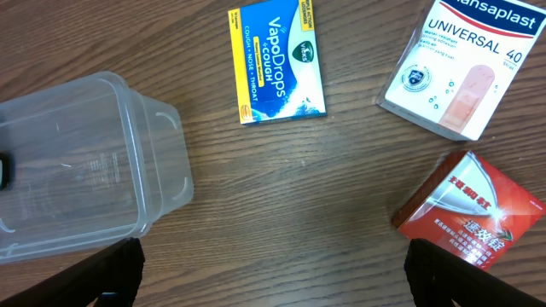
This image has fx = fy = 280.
Say someone nudges the container at (91, 136) straight toward the middle of the picture. Would it slide left or right?
=> Right
Is the right half of the image free of the container at (91, 136)?
=> Yes
